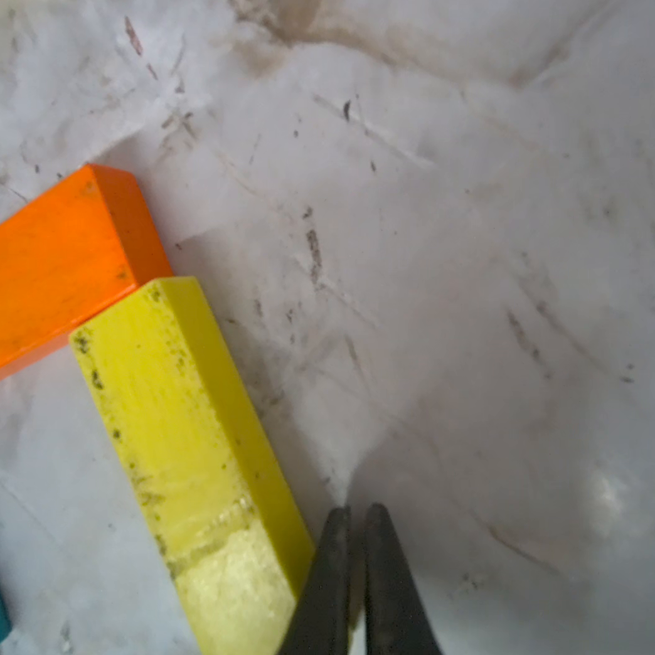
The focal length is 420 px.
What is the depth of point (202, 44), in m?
0.099
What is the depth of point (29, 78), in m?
0.111
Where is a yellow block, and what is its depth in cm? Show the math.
Position in the image: (190, 441)
Endpoints: (140, 504), (270, 448)
Size in the image = sqrt((270 - 140)**2 + (504 - 448)**2) = 142 px
Physical size ~ 3.1 cm
Distance = focal length * physical size / size in the image = 420 * 3.1 / 142 = 9.2 cm
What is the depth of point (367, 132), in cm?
9.1
